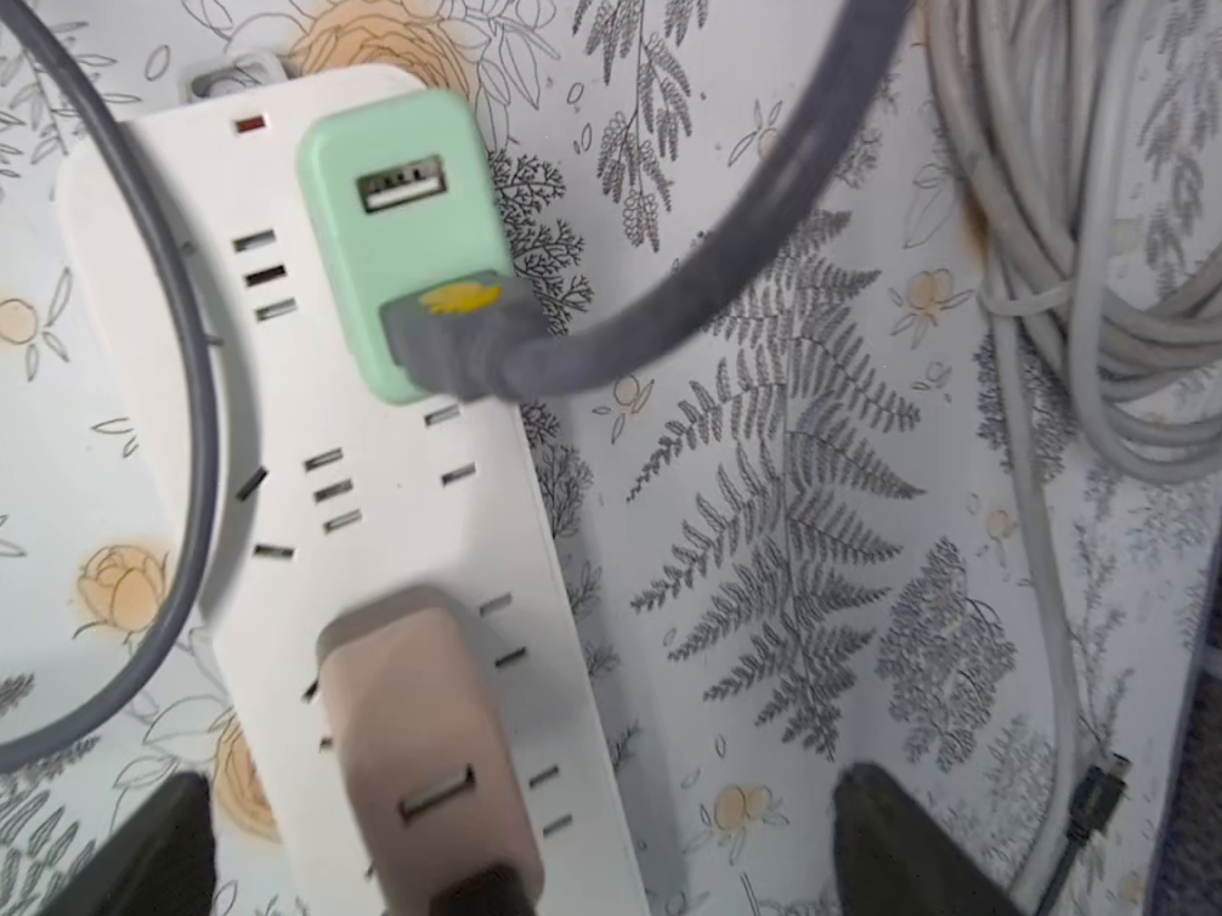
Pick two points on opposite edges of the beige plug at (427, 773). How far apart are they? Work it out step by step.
True size ≈ 2.5 cm
Edge pixels: (351, 799), (508, 747)
Apparent size = √((508 − 351)² + (799 − 747)²) = 165 px
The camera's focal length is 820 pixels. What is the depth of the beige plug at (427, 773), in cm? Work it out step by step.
Depth = focal length × true size / apparent size = 820 × 2.5 / 165 = 12.4 cm
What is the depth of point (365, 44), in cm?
18.4
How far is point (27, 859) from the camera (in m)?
0.18
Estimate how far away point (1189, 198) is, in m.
0.28
